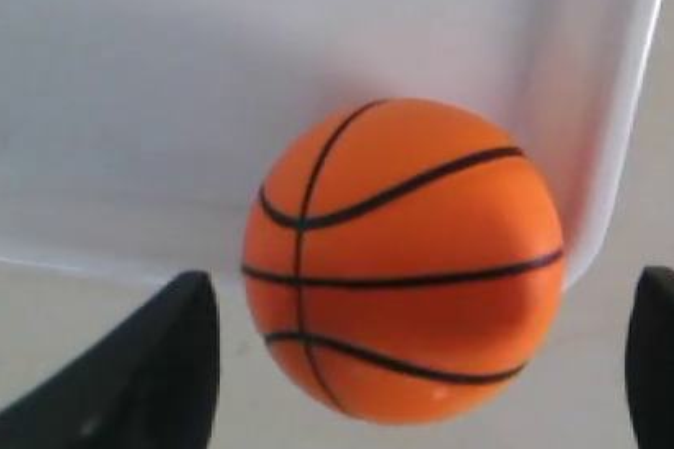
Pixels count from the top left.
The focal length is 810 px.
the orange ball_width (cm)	5.5
